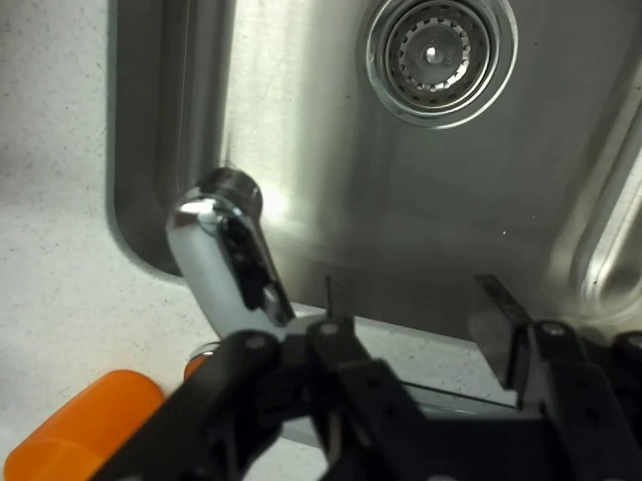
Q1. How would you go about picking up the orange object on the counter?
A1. Grip it gently around its rounded sides and lift it clear of the counter.

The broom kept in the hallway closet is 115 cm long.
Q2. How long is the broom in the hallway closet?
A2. The broom is 115 cm long.

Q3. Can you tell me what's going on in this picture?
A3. A dark gripper hovers over a stainless steel sink with a shiny faucet, and an orange, rounded object lies on the pale speckled counter beside it.

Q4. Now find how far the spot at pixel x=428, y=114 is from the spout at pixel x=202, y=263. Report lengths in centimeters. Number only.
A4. 31.6

